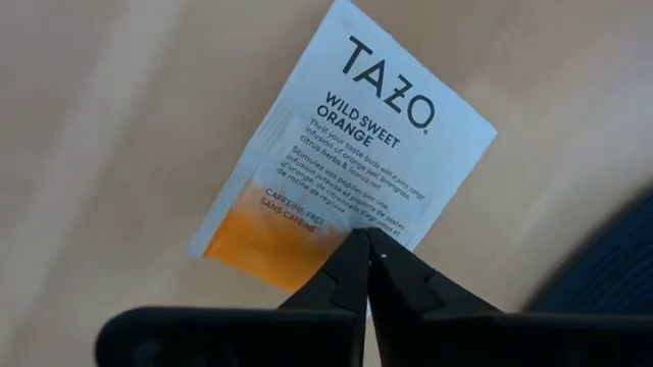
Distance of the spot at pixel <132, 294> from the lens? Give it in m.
0.097

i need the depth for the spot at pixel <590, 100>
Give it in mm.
109

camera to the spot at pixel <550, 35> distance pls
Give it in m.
0.101

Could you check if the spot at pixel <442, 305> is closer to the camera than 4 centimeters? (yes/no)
No

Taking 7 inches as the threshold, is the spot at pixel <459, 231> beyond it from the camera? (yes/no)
No

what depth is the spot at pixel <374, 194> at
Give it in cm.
10.8

